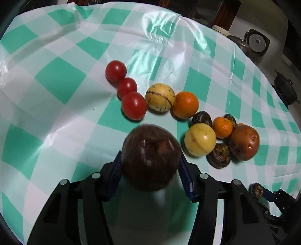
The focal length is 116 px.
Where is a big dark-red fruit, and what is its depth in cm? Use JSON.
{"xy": [150, 156], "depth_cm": 8.2}
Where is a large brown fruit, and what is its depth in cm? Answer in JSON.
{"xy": [244, 142], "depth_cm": 13.7}
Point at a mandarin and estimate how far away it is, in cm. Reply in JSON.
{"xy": [223, 127], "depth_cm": 17.0}
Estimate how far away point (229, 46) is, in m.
0.199
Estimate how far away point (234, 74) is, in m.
0.217
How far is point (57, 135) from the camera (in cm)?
11.1
